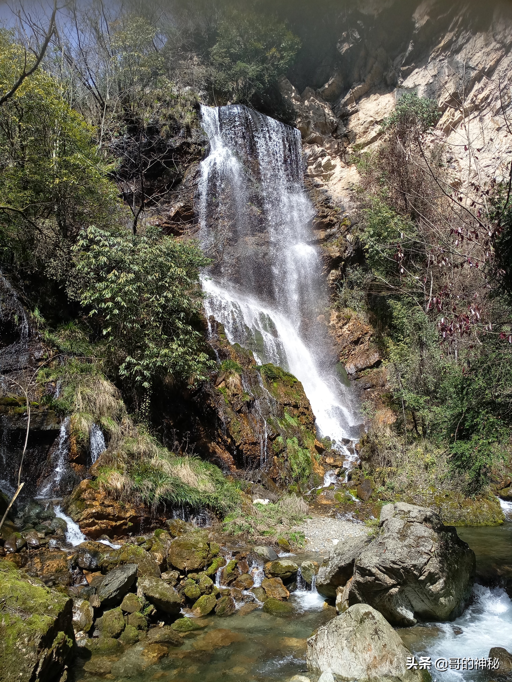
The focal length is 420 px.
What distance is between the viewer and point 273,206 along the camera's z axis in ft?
65.8

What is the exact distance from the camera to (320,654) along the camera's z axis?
4242 mm

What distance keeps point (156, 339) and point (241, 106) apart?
53.8ft

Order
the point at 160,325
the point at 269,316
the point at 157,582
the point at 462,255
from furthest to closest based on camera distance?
the point at 269,316 > the point at 160,325 > the point at 157,582 > the point at 462,255

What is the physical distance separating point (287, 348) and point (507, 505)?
862cm

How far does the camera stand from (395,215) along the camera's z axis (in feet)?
52.0

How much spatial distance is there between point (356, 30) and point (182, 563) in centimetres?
2569

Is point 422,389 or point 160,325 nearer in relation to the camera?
point 160,325

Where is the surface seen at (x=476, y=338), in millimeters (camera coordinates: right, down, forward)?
(2348, -32, 4473)

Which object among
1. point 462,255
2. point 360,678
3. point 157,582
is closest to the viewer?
point 462,255

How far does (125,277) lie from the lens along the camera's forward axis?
9305 millimetres

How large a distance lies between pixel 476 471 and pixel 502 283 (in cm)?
249

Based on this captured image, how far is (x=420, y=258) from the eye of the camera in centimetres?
1389

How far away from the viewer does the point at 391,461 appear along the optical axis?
10.6 m

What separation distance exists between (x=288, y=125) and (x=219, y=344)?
15.4m

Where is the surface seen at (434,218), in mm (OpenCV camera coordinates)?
(3960, -2703, 9297)

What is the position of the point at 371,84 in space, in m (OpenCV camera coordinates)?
(6.09, -13.49, 22.06)

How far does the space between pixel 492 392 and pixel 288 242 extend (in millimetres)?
15152

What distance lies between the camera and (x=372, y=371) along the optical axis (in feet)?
52.0

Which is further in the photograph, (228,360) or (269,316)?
(269,316)

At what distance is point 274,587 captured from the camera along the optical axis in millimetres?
5906

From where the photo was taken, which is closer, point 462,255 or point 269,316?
point 462,255

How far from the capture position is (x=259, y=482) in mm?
9930
